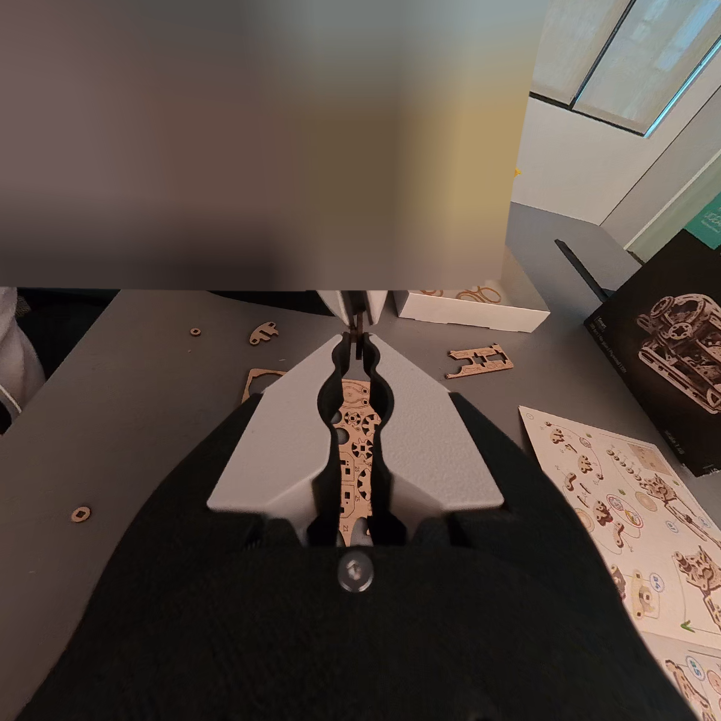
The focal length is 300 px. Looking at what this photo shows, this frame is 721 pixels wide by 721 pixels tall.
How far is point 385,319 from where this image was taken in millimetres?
313

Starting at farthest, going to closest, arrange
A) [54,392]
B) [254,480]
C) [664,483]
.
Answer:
[664,483] → [54,392] → [254,480]

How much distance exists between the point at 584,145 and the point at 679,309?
10.287 feet

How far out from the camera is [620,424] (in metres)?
0.296

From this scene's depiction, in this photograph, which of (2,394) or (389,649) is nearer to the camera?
(389,649)

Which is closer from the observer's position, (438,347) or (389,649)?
(389,649)

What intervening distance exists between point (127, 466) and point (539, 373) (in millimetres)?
355

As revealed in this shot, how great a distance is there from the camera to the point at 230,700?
0.038m

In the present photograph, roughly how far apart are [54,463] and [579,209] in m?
3.766

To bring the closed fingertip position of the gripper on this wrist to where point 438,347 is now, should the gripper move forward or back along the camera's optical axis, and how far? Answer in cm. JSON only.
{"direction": "forward", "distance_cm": 15.3}

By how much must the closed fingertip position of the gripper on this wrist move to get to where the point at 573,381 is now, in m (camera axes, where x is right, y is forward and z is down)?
(0.228, 0.168, 0.036)

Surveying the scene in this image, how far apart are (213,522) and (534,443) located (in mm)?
259

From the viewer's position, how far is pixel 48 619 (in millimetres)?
134

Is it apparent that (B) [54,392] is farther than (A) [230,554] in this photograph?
Yes

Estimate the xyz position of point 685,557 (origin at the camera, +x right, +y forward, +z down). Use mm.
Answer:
(220, 205, 134)

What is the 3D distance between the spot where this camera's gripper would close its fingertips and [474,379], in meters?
0.179

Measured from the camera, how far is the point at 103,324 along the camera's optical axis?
232 millimetres

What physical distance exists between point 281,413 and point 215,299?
229mm

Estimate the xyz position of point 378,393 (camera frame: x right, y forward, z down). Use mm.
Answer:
(6, 102, 11)

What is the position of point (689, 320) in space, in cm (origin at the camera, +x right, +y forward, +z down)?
(31.1, 28.6, -3.8)

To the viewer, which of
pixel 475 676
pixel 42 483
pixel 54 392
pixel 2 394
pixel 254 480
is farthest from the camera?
pixel 2 394

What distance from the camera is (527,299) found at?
36.7 cm

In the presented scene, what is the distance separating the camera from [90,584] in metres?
0.144

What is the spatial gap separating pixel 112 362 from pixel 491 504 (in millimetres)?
256

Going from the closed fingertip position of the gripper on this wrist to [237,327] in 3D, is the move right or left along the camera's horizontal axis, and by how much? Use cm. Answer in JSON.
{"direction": "left", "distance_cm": 10.5}

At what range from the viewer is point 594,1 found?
192.4 cm

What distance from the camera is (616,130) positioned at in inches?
93.96
